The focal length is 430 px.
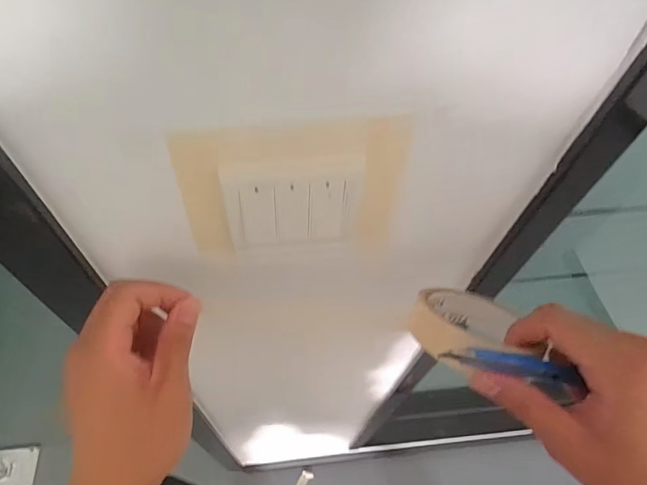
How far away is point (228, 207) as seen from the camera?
0.857 ft

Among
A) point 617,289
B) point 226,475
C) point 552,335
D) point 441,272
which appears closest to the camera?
point 552,335

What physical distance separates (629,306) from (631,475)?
153.2cm

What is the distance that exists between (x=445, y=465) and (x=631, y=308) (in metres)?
0.816

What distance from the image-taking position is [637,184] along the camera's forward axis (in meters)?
1.605

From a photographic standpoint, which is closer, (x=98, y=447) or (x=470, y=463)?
(x=98, y=447)

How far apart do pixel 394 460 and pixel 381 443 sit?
0.064 meters

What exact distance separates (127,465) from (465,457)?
1260 mm

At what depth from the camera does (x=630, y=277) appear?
1484mm

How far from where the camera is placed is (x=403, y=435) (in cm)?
135.2

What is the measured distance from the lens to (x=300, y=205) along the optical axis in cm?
27.1

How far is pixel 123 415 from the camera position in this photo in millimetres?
244

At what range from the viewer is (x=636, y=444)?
244mm

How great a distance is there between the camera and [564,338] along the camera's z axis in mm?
264

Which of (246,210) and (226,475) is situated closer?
(246,210)

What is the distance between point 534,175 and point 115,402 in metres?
0.302

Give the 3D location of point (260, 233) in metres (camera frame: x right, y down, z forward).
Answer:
(-0.043, -0.006, 0.284)

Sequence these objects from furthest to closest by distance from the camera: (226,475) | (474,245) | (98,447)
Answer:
(226,475) → (474,245) → (98,447)

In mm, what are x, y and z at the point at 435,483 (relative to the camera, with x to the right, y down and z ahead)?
(331, 727, 1327)

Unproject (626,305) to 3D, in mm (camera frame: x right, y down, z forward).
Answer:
(1002, 210, 1528)

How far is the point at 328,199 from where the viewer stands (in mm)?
269

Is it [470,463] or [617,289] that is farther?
[617,289]
